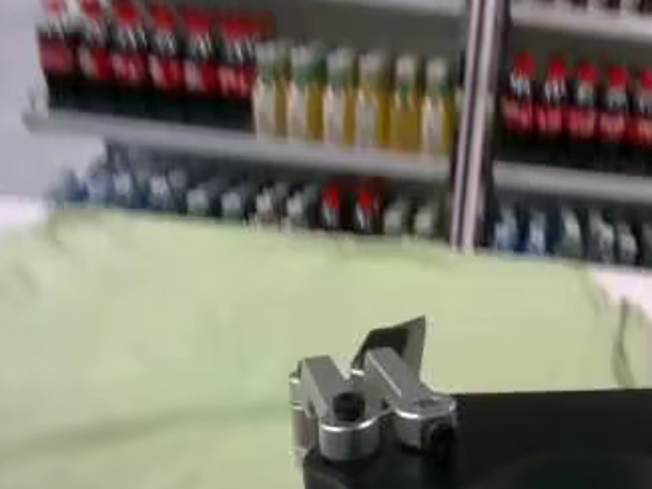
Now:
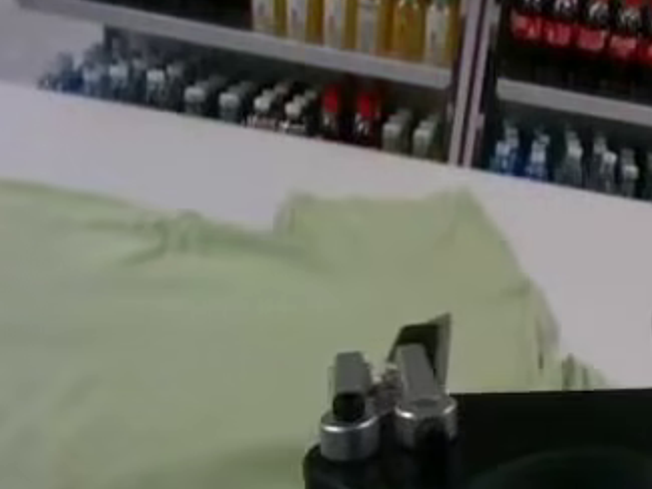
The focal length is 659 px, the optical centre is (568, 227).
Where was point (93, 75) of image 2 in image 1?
[97, 186]
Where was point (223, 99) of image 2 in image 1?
[225, 199]
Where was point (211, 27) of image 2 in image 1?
[212, 134]
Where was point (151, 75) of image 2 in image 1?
[154, 182]
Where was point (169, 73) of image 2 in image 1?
[171, 179]
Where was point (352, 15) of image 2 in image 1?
[350, 114]
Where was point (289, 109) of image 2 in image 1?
[291, 205]
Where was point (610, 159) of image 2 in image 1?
[608, 233]
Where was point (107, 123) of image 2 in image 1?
[136, 236]
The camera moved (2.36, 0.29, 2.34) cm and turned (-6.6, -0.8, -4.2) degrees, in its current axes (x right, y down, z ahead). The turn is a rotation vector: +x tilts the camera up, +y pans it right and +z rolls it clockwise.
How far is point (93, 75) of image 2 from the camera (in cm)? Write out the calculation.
In image 1: (97, 186)
Lens distortion: too large to triangulate
Depth ~ 138.0 cm
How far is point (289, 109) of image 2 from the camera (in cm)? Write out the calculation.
In image 1: (291, 205)
Lens distortion: small
Corrected for the turn = (291, 205) rotated by (6.6, 0.8, 4.2) degrees = (304, 109)
Disparity in x = 304 - 289 = 15 px
Pixels from centre = 304 - 568 = -264 px
Depth = (focal length * move right - pixels from centre * move ahead) / disparity = (659 * 2.36 - (-264) * 2.34) / 15 = (1555.24 - (-617.76)) / 15 = 2173 / 15 = 144.9 cm
